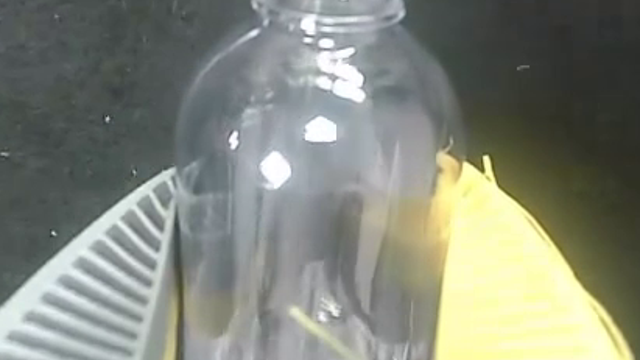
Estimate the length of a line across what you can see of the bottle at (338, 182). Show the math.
Real size: about 4.5 cm
Opposite edges: (178, 182), (453, 182)
Size in the image = 453 - 178 = 275 px
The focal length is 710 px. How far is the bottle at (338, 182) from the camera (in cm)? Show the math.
Distance = focal length * real size / size in the image = 710 * 4.5 / 275 = 11.6 cm
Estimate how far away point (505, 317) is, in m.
0.092
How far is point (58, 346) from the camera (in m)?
0.086
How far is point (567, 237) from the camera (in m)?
0.189
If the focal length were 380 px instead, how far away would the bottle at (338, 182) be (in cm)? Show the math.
Distance = focal length * real size / size in the image = 380 * 4.5 / 275 = 6.2 cm
